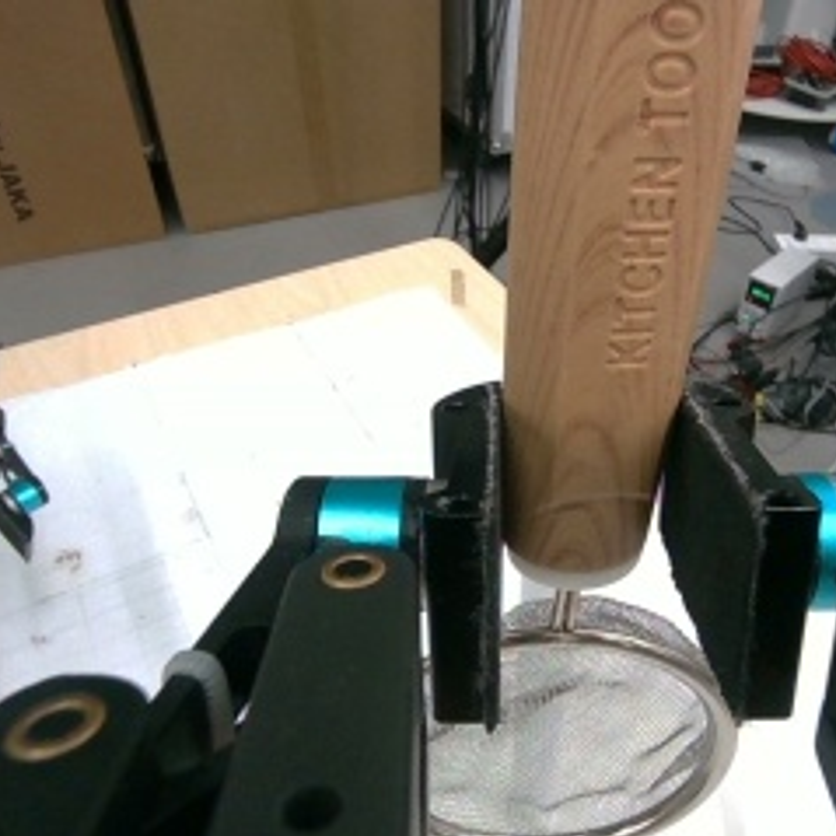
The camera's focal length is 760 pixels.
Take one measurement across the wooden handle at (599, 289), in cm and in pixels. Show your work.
True span ≈ 2.2 cm
Edge pixels: (509, 284), (701, 296)
Apparent span = sqrt((701 - 509)^2 + (296 - 284)^2) = 192 px
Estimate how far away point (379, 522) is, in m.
0.081
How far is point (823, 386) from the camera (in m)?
1.594
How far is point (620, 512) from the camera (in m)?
0.098
